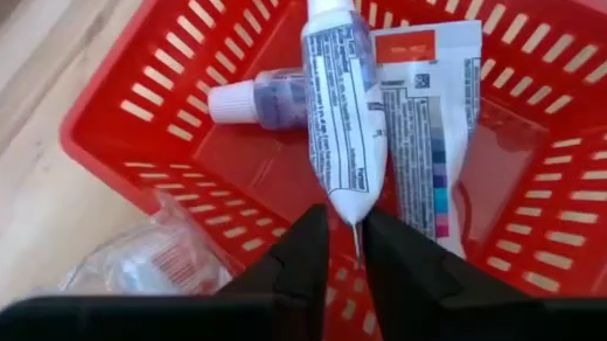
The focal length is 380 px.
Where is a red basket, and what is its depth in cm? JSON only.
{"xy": [574, 161], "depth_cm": 11.9}
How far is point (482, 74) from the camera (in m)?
0.14
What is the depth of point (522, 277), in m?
0.12
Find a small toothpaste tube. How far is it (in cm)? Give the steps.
Pixel: (344, 91)
Opposite edges: (309, 114), (383, 109)
Apparent span = √((383 - 309)² + (114 - 109)²) = 74 px
True span ≈ 2.1 cm
Depth = focal length × true span / apparent span = 380 × 2.1 / 74 = 10.8 cm
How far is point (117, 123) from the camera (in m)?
0.13
